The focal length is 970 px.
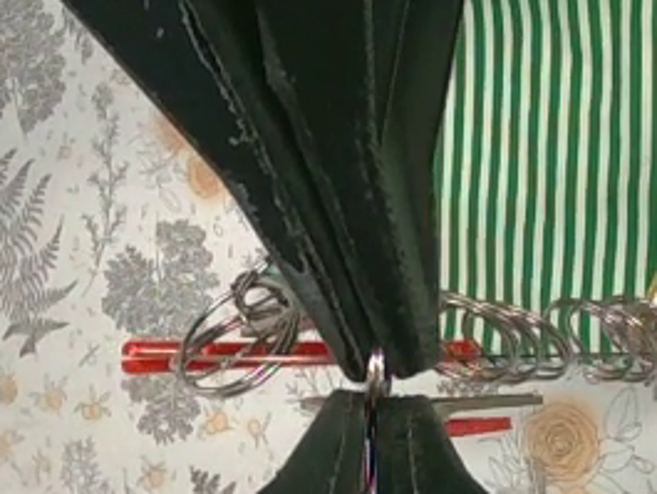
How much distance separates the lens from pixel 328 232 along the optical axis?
123mm

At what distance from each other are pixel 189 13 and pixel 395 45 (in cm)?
3.3

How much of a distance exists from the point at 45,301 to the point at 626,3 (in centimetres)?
39.7

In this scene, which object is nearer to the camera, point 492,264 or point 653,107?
point 653,107

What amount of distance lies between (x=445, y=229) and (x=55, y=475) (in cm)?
31.1

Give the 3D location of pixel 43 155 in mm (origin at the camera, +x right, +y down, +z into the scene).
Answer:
(-182, -58, 633)

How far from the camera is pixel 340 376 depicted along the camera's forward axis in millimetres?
513

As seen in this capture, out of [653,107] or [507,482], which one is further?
[507,482]

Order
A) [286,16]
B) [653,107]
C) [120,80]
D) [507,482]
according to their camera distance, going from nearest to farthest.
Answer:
[286,16], [653,107], [507,482], [120,80]

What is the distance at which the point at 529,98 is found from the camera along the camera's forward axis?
452 mm

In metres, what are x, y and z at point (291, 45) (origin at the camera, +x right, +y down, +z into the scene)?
(-0.004, -0.021, 0.104)

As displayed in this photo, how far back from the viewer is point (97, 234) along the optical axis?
0.60m

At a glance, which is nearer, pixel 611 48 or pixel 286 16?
pixel 286 16

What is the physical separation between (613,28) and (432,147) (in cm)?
32.0

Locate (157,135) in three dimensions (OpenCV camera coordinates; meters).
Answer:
(-0.101, -0.066, 0.583)

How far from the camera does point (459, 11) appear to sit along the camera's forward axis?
144mm

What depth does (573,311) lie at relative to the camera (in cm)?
42.6

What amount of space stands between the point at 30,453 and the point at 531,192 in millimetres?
374

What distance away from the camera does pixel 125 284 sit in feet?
1.94

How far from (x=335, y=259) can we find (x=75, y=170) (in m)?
0.52

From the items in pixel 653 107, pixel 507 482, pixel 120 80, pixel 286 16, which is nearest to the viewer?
pixel 286 16

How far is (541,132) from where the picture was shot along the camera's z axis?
448mm

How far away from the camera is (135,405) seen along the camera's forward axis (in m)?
0.58
